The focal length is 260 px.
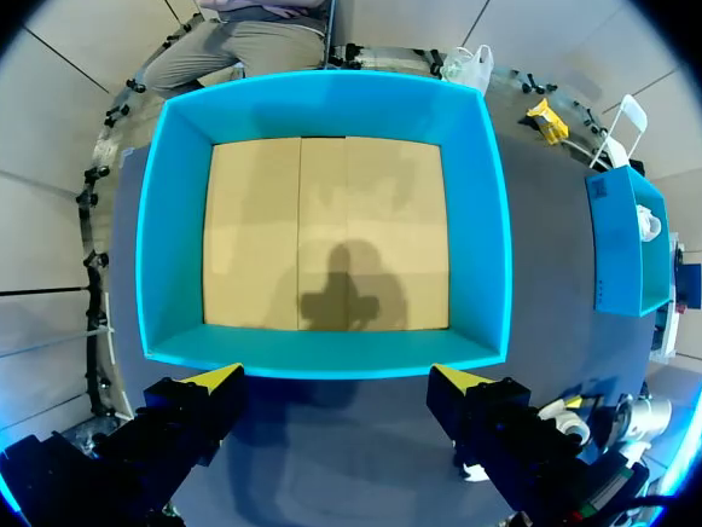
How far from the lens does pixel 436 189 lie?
13.84 inches

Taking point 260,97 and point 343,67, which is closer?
point 260,97

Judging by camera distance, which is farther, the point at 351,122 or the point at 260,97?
the point at 351,122

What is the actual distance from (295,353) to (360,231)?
181 millimetres

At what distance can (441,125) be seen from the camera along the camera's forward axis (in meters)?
0.295

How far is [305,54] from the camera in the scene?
58.6 centimetres

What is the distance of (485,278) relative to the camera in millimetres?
253

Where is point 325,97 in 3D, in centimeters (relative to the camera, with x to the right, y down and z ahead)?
(-2.7, -19.2, 24.9)

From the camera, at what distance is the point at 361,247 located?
342 mm

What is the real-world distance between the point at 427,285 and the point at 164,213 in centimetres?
35.0

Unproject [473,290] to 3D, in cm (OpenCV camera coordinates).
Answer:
(14.7, 3.2, 28.2)

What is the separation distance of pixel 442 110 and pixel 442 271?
21.9cm

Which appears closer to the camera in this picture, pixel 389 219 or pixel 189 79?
pixel 389 219

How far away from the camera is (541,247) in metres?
0.366

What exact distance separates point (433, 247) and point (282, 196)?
0.223 metres

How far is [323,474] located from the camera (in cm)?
33.1

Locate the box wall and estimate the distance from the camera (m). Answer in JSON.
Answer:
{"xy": [330, 103], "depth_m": 0.262}

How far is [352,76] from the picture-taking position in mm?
214
